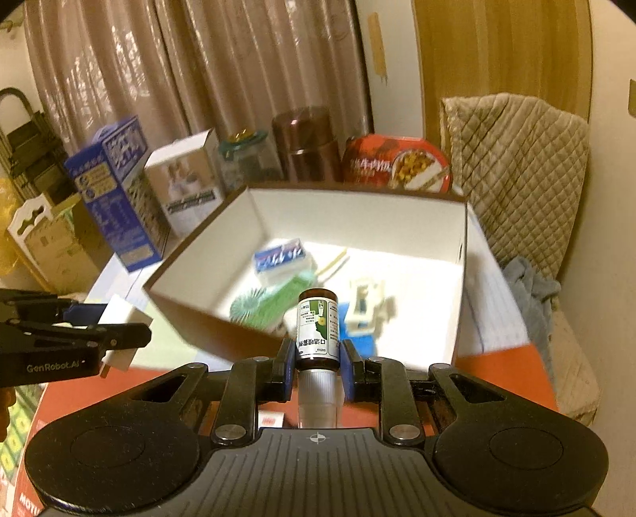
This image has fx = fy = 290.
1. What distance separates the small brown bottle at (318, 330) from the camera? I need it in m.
0.14
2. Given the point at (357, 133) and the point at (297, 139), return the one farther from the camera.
point at (357, 133)
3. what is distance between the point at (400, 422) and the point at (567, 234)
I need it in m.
0.85
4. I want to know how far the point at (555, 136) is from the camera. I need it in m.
0.45
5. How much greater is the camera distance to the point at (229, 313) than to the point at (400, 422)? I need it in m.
0.33
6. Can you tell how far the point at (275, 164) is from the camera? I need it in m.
0.55
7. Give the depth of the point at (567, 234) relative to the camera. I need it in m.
0.59
